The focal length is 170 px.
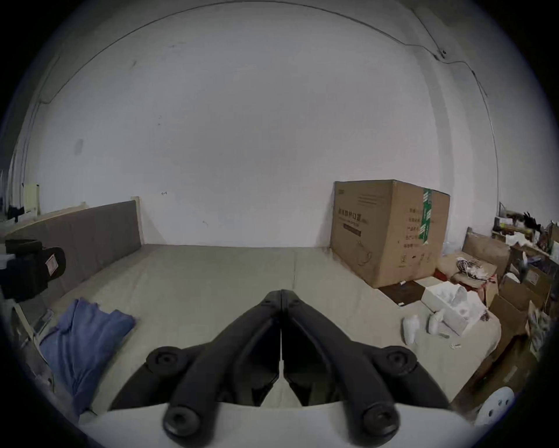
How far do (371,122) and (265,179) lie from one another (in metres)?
1.00

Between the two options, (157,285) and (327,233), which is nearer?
(157,285)

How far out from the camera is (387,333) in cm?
37.9

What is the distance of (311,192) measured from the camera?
1.15 metres

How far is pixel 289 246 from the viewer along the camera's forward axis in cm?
121.1

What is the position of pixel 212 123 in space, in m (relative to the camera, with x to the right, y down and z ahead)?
(-0.468, -0.707, 0.959)

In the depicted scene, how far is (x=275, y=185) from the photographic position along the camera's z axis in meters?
1.11

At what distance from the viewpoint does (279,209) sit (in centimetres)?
115.0

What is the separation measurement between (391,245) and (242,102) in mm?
1265

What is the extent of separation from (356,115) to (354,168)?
0.45m

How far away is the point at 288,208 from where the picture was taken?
1.16m

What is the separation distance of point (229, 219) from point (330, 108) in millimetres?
1110

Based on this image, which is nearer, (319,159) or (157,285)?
(157,285)

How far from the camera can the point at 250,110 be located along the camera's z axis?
971mm

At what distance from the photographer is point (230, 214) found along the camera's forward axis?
111.6 cm

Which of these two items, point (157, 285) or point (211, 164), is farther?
point (211, 164)

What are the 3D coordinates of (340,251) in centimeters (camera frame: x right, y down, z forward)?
(41.0, 18.3, 104.7)

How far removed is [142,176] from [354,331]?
1.56 metres

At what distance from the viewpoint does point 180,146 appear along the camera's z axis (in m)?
0.96

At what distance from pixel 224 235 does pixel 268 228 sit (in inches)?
12.39

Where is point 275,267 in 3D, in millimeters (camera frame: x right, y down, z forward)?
(-22, 229, 866)
